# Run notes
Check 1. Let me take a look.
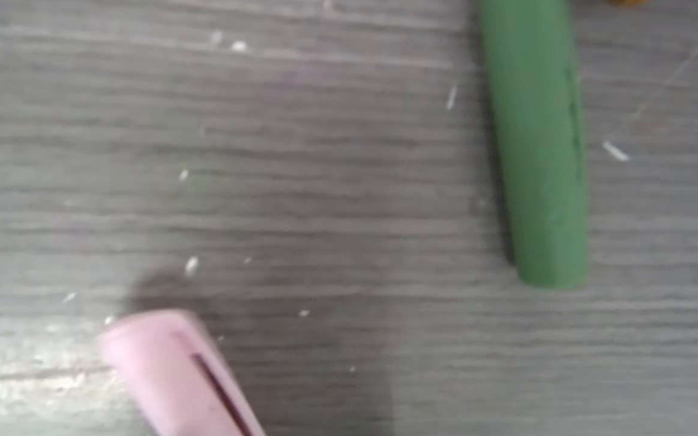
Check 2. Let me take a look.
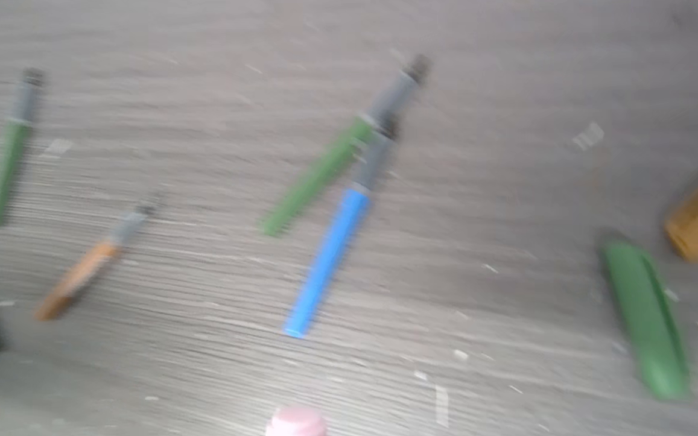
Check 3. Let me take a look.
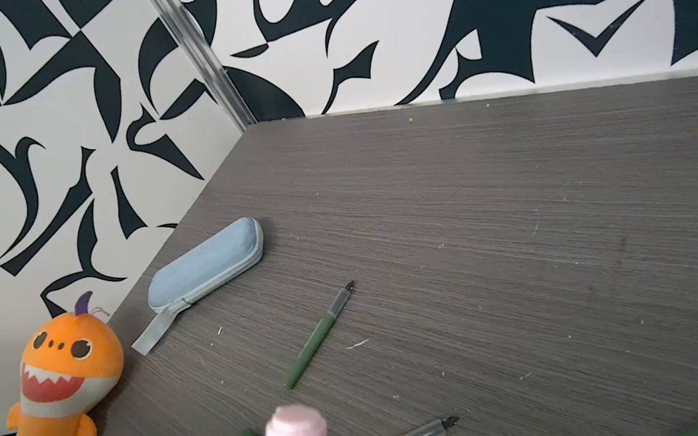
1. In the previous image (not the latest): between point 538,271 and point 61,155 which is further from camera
point 61,155
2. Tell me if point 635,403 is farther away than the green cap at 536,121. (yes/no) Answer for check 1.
Yes.
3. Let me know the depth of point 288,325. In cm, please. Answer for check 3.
43.5
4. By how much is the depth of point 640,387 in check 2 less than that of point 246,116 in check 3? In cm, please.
64.7
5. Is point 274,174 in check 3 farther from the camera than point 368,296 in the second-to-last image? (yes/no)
Yes.
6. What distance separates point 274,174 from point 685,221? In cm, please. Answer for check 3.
48.8
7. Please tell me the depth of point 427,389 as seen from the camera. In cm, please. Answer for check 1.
9.9
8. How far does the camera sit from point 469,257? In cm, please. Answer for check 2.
20.9
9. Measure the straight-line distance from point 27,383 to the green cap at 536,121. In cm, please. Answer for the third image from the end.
11.4
